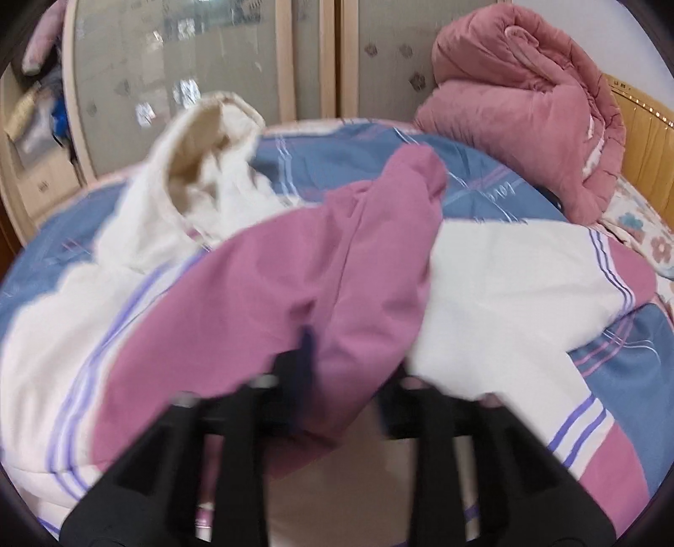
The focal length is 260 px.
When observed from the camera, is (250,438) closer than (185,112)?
Yes

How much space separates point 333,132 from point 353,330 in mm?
651

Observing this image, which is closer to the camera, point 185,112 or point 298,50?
point 185,112

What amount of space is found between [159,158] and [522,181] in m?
0.57

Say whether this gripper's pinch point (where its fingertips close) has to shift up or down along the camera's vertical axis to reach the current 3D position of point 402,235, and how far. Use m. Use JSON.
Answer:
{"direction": "up", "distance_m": 0.049}

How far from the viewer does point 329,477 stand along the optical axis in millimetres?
99

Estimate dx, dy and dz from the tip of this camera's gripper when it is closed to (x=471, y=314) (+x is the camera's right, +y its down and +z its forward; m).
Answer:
(0.094, -0.002, 0.033)

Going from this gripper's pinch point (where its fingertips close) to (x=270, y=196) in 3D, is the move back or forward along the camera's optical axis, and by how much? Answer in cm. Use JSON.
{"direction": "forward", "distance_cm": 14.0}

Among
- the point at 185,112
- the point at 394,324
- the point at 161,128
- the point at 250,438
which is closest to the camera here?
the point at 250,438

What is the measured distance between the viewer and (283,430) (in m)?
0.07

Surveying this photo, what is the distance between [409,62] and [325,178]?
74.2cm

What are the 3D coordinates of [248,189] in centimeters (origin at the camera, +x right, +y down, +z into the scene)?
(-9.8, -8.6, 26.4)

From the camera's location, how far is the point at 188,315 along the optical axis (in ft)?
0.40

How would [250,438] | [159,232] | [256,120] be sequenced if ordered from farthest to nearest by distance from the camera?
[256,120]
[159,232]
[250,438]

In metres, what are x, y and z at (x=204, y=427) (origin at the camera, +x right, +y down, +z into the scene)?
(-0.044, 0.052, 0.064)

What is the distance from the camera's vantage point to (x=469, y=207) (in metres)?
0.33

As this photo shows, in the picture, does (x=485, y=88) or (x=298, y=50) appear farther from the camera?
(x=298, y=50)

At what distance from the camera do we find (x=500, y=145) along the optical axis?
434mm

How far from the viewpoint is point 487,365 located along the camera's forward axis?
13.4 cm

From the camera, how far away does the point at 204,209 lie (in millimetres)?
284

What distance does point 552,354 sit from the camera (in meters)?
0.12

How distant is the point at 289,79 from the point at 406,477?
3.013 ft

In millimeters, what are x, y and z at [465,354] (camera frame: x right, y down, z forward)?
(80, 55, 143)

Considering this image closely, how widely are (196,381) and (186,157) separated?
0.35 m

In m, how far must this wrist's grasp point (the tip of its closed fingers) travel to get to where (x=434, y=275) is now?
0.11

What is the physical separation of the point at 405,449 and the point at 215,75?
0.93 meters

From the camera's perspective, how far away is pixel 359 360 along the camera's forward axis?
0.09m
